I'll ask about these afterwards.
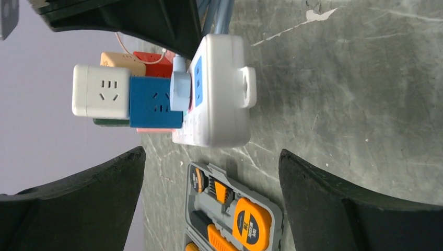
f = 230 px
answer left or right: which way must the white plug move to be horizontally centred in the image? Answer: Right
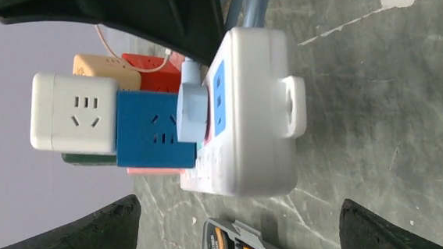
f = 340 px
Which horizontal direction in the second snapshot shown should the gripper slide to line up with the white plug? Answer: Left
